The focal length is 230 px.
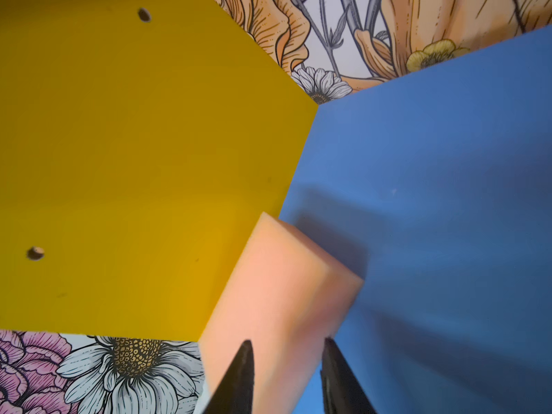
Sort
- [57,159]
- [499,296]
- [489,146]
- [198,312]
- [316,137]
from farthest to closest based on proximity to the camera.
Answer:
[316,137] > [198,312] > [57,159] > [489,146] > [499,296]

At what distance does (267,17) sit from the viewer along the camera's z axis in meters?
0.279

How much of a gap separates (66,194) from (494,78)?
21.0 cm

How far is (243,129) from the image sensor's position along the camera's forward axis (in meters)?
0.170

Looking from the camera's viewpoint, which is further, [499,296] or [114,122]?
[114,122]

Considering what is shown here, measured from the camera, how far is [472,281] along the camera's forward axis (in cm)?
8.0

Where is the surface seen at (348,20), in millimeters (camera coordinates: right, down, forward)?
(75, -178, 245)

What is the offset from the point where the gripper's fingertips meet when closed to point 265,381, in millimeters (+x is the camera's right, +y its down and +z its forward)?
(-9, 22, 14)

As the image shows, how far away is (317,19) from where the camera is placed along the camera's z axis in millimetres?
257

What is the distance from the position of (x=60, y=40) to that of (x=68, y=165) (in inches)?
2.11

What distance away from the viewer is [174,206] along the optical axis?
150 mm

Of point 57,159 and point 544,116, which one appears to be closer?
point 544,116

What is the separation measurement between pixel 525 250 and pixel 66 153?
0.197m

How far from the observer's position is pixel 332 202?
152 millimetres

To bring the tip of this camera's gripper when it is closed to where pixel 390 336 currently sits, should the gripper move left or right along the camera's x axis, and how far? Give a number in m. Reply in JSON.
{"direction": "right", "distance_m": 0.045}

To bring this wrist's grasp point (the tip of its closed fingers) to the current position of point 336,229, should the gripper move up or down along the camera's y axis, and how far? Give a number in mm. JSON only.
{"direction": "up", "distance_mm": 42}

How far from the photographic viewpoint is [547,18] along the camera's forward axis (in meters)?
0.178

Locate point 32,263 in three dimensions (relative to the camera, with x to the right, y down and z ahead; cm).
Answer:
(-11.9, 2.6, 11.8)

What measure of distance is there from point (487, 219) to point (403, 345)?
0.056 meters

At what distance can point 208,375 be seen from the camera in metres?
0.144

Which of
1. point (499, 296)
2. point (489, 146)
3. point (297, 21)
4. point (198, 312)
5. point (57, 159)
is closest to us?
point (499, 296)

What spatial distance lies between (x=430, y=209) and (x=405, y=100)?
6.9 cm

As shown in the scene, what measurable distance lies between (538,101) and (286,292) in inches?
4.99

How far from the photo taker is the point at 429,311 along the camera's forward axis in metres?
0.087

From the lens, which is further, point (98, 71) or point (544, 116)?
point (98, 71)

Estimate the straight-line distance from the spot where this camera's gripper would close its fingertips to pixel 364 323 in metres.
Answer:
0.041

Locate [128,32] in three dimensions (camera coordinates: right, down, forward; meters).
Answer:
(-0.077, -0.086, 0.131)
